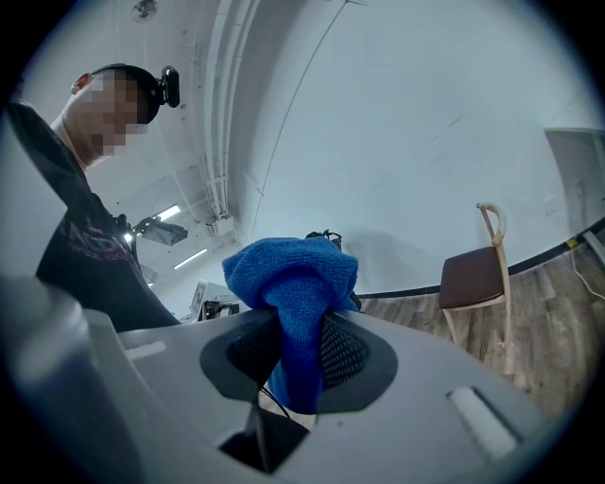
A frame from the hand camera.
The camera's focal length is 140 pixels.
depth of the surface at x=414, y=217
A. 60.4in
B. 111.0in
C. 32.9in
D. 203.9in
C
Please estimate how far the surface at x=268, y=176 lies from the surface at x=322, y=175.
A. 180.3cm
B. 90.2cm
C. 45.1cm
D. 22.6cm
B
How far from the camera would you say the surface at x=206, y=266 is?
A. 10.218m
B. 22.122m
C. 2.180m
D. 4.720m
D
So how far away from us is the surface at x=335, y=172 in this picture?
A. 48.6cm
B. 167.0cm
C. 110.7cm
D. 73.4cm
C
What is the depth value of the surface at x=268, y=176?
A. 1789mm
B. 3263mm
A
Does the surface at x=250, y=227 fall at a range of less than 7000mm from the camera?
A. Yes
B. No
A
